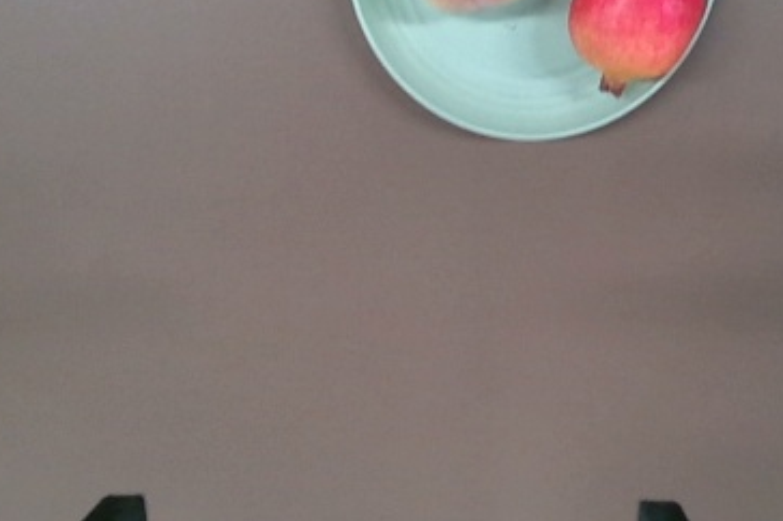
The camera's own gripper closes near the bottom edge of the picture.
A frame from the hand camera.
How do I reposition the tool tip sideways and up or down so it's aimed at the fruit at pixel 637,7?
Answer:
Right: 4.5 inches, up: 5.5 inches.
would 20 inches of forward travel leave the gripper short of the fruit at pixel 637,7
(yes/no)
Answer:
No.
